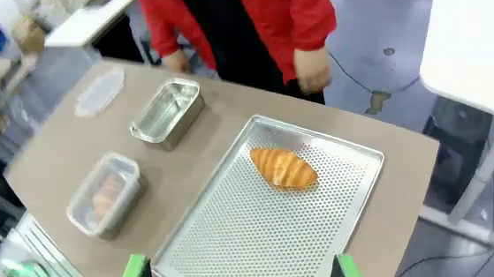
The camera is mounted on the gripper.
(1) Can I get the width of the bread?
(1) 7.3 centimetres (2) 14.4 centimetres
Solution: 1
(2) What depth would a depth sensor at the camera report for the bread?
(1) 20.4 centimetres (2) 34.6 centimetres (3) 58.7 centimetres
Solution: 3
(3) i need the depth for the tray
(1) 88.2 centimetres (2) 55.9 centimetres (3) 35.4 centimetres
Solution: 2
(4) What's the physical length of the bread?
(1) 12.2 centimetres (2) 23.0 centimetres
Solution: 1
